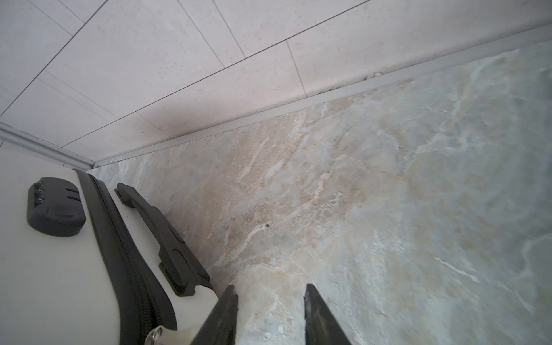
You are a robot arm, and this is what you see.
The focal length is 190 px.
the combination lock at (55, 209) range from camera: 0.16 m
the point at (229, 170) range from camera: 0.31 m
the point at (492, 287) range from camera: 0.14 m
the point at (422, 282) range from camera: 0.16 m
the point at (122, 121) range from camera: 0.43 m
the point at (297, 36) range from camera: 0.24 m
